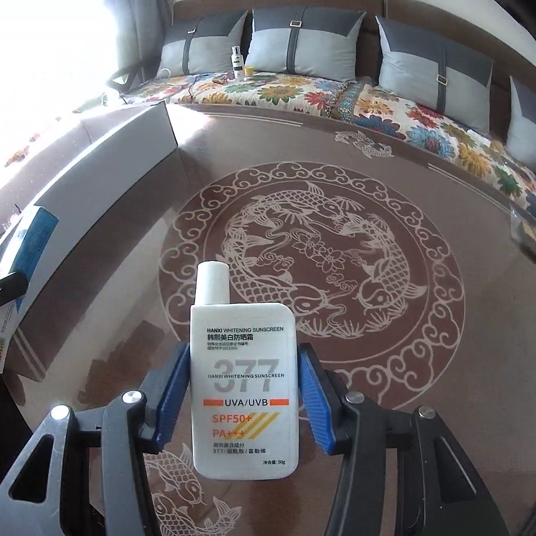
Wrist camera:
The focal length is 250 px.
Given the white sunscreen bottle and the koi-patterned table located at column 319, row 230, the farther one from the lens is the koi-patterned table.
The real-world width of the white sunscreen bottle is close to 4.7 cm.
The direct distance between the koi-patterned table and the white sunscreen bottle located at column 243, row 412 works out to 22.7 cm.
